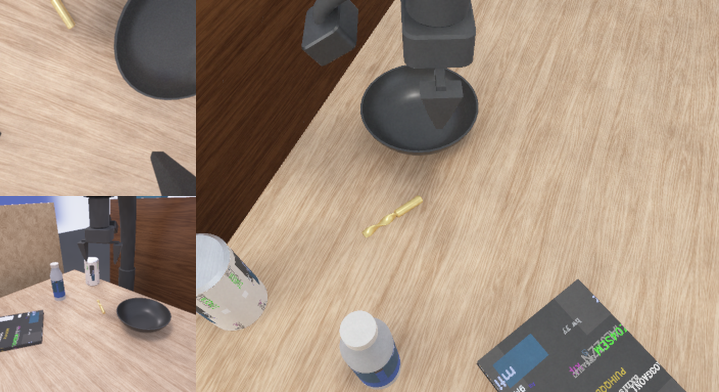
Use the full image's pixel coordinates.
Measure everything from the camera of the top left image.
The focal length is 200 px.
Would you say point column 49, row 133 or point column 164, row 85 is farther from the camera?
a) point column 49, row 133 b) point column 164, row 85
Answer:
a) point column 49, row 133
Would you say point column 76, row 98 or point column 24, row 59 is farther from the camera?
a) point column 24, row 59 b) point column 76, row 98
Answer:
b) point column 76, row 98
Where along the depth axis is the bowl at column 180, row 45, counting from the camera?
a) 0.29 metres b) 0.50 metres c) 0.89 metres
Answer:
a) 0.29 metres
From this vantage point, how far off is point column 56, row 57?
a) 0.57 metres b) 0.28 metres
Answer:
b) 0.28 metres
